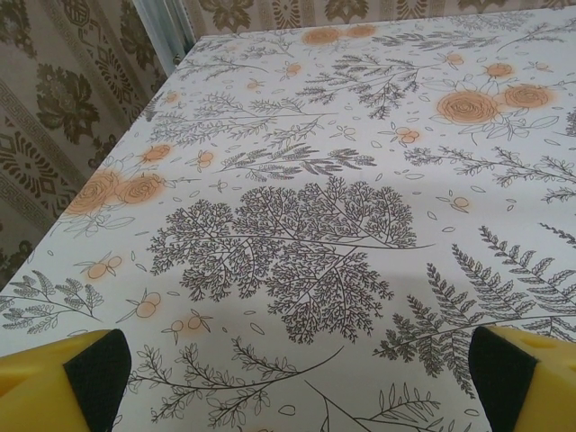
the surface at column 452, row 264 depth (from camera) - 6.9 inches
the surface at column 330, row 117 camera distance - 10.6 inches
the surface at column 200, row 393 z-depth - 6.1 inches
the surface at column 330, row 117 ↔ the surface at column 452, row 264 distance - 5.8 inches
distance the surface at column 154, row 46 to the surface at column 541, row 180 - 17.1 inches
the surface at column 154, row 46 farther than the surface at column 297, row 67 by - 4.1 inches
